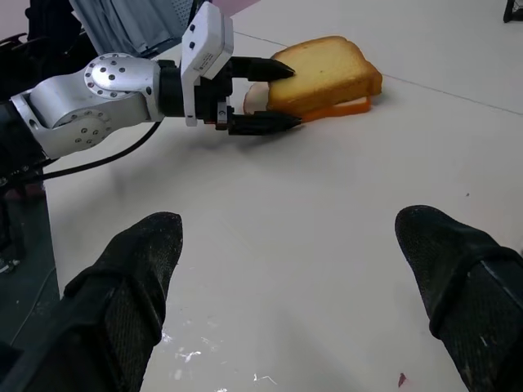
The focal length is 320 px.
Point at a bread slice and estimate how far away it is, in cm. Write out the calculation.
Pixel: (335, 75)
Edges: (269, 88), (366, 61)
Apparent span = sqrt((366 - 269)**2 + (88 - 61)**2) = 101 px
Actual span ~ 10.1 cm
Distance from the camera = focal length * actual span / apparent span = 320 * 10.1 / 101 = 32.0 cm
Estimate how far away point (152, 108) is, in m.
0.307
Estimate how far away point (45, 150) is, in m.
0.282
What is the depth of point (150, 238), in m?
0.081
